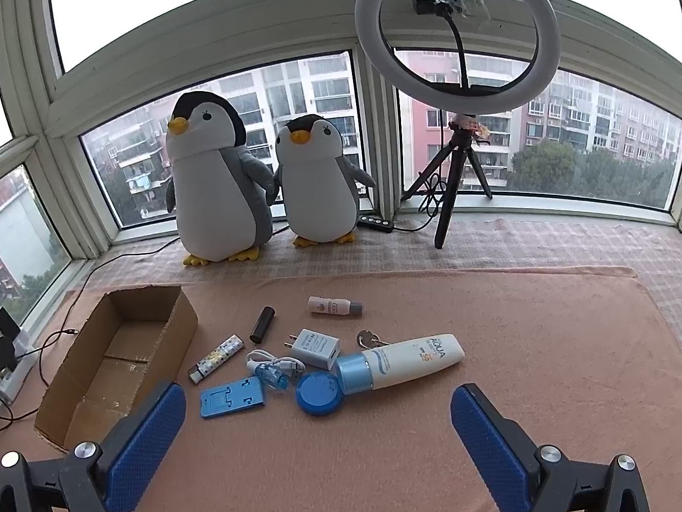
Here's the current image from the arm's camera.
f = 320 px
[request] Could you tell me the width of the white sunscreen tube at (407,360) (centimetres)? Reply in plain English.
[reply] The real width of the white sunscreen tube at (407,360) is roughly 4.2 centimeters.
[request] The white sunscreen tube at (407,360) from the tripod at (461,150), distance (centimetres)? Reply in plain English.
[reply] A straight line from the white sunscreen tube at (407,360) to the tripod at (461,150) would be 33.5 centimeters long.
